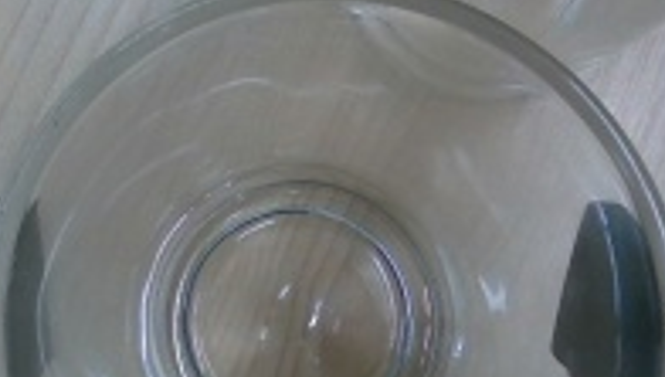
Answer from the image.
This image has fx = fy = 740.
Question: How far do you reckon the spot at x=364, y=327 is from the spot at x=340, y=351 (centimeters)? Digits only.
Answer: 0.7

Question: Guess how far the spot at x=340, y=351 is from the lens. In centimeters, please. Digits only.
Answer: 15.5

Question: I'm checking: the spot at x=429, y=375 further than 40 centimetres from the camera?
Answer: no

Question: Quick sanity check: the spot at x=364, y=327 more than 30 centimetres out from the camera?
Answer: no

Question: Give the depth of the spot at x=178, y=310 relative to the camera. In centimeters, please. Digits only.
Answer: 15.1

